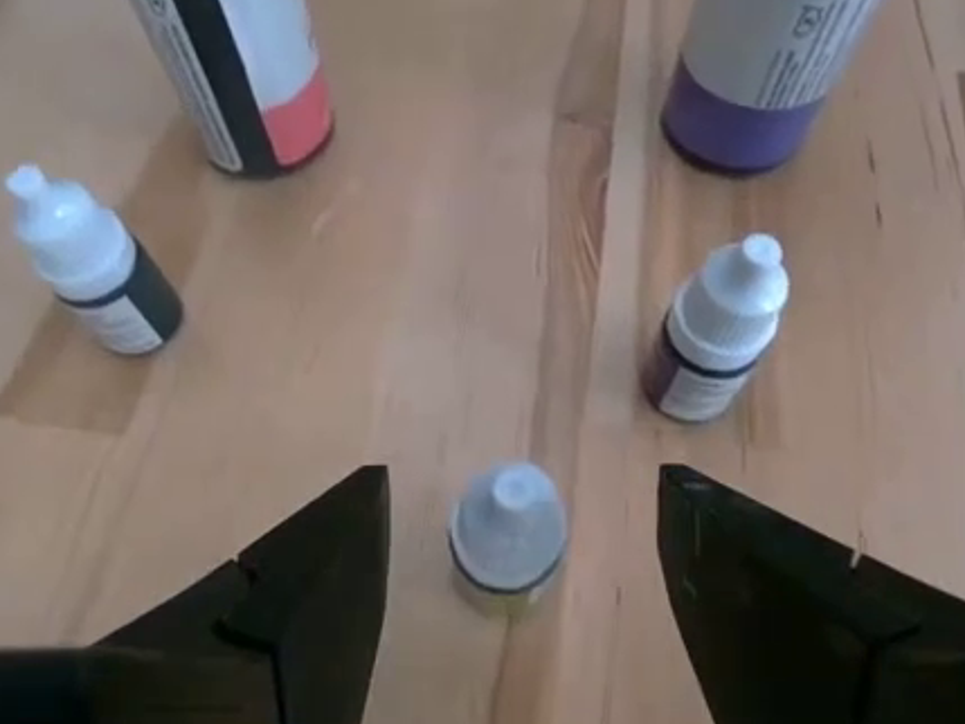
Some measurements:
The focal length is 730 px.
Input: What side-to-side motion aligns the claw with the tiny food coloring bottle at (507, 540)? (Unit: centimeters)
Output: left by 0.4 cm
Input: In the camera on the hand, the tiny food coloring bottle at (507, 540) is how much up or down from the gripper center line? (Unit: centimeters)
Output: down by 0.2 cm
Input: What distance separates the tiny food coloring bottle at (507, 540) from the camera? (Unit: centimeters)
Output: about 10.1 cm
